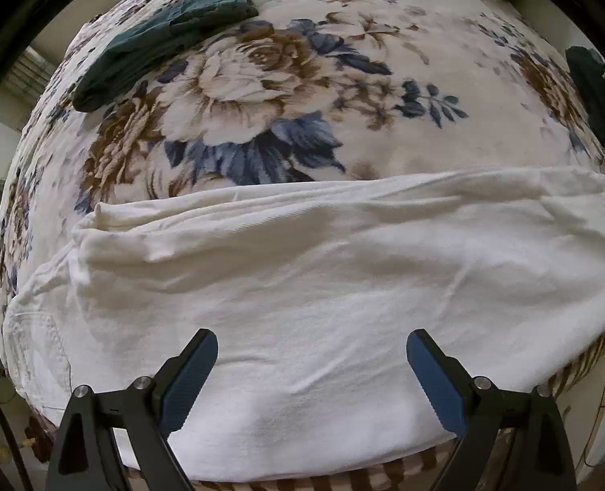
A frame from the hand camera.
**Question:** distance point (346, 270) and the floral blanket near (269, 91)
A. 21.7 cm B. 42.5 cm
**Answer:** A

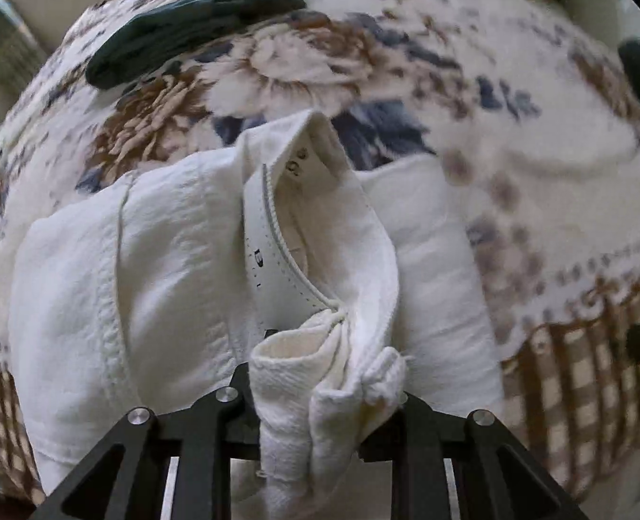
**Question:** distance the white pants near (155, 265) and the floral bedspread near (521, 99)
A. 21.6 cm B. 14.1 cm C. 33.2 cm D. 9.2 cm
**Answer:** C

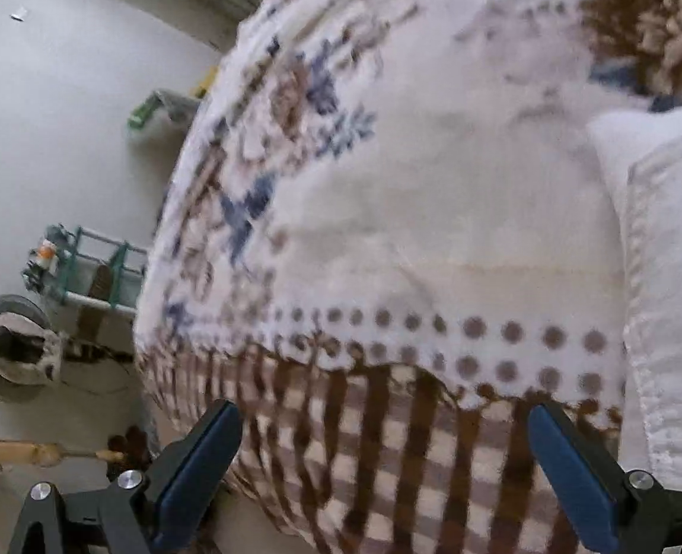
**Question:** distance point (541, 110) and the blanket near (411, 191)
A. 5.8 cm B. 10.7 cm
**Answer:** B

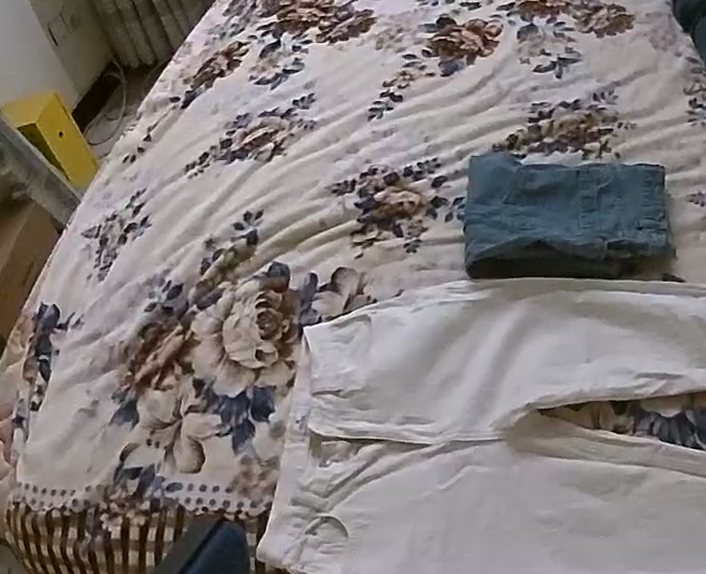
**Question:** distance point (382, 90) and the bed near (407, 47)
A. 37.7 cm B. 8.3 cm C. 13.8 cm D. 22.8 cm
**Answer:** C

